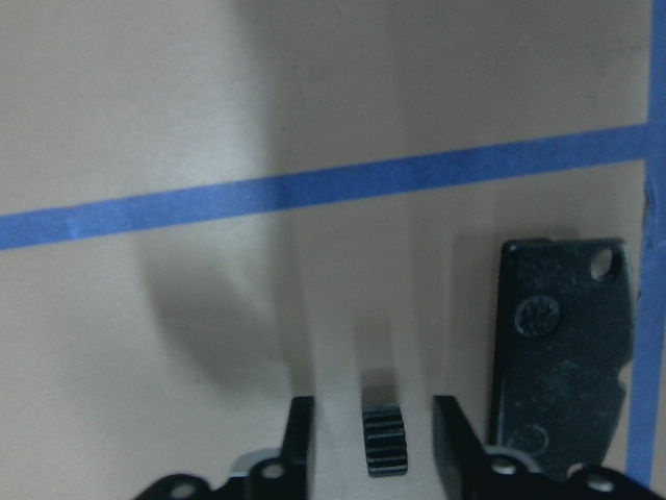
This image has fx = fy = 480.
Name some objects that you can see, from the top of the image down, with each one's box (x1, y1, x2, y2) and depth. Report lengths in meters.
black plastic plate: [491, 240, 634, 480]; 0.143 m
small black ridged block: [363, 404, 408, 477]; 0.150 m

